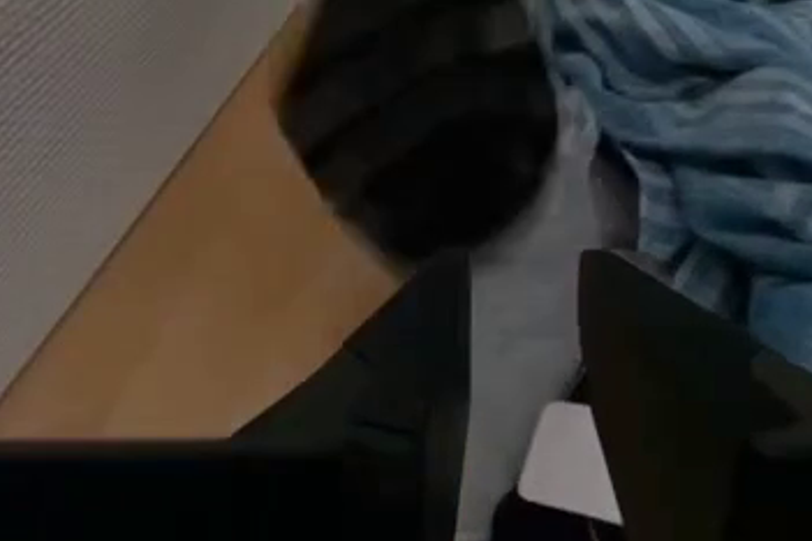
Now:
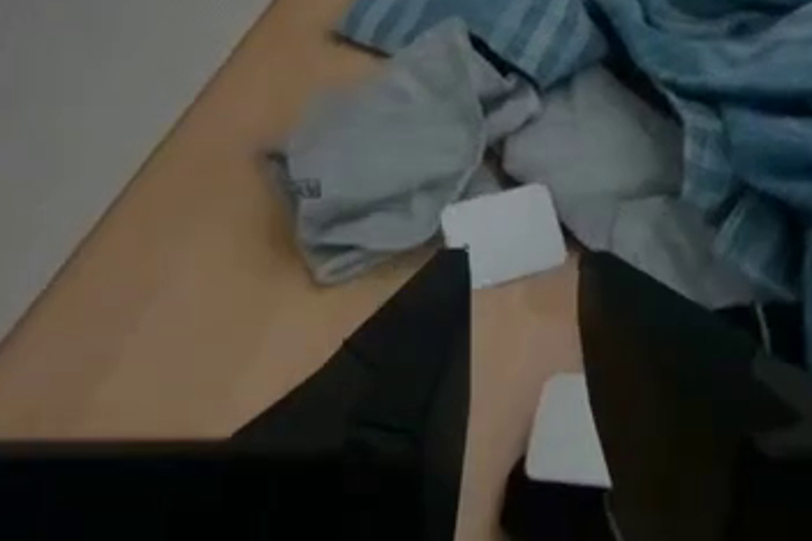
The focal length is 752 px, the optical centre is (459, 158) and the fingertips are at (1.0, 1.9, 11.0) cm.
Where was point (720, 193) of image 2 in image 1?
[672, 245]
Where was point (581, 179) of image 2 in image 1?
[546, 234]
